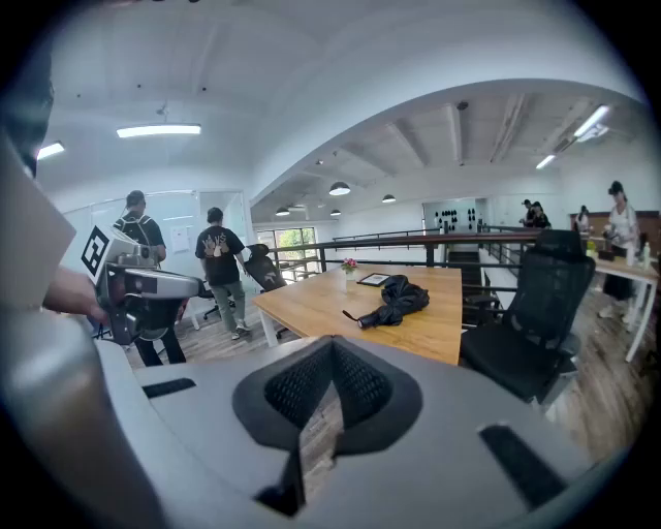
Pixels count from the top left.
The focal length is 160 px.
[request] Tell me the distance from the viewpoint to the spot at pixel (438, 162).
[reply] The camera is 4.46 m from the spot at pixel (438, 162).
[request] Which one is closer up, the spot at pixel (218, 187) or the spot at pixel (300, 320)?
[reply] The spot at pixel (300, 320), by the look of it.
[request] Camera-wise, the spot at pixel (348, 141) or the spot at pixel (193, 237), which is closer?
[reply] Pretty sure it's the spot at pixel (348, 141).
[request] Between the spot at pixel (272, 149) and the spot at pixel (256, 273), which is at greater depth?
[reply] The spot at pixel (272, 149).
